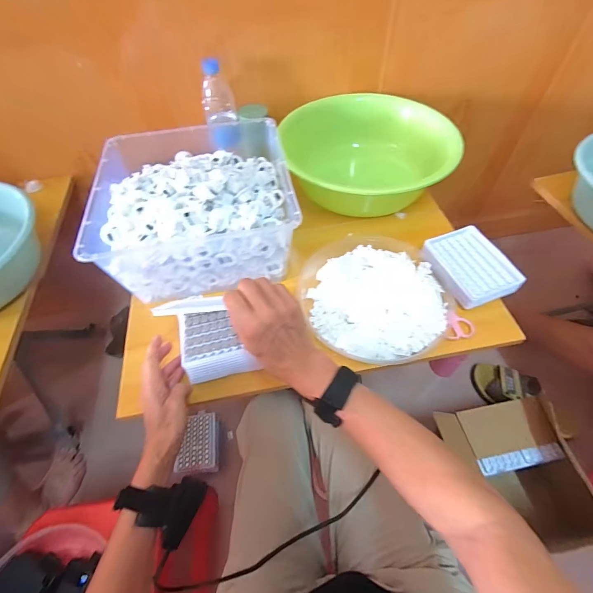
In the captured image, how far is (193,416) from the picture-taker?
84.0cm

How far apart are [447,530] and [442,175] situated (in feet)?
1.798

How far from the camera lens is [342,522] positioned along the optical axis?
0.460 m

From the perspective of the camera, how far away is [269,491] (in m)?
0.470

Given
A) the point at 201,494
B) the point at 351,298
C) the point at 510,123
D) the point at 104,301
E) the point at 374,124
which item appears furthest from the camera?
the point at 104,301

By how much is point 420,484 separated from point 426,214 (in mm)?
510

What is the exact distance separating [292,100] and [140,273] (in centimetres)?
53.4

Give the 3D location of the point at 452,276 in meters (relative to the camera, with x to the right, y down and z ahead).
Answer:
(0.247, -0.032, 0.517)

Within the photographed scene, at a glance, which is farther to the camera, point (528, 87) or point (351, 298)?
point (528, 87)

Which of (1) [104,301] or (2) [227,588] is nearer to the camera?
(2) [227,588]

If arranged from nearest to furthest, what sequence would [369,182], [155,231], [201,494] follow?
[201,494] → [155,231] → [369,182]

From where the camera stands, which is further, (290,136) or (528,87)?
(528,87)

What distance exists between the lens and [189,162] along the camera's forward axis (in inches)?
22.90

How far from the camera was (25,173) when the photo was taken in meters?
0.829

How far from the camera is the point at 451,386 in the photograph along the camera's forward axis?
100.4 centimetres

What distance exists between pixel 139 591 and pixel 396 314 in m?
0.420

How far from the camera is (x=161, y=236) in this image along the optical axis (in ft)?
1.540

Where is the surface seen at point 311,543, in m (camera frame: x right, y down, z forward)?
(0.021, 0.340, 0.449)

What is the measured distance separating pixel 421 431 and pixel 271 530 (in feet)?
0.950

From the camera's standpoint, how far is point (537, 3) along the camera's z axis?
0.680 m

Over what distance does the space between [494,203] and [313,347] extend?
1.006 metres

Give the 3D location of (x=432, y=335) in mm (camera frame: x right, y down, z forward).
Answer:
(191, 54, 458)

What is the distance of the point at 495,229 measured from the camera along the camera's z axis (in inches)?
44.87
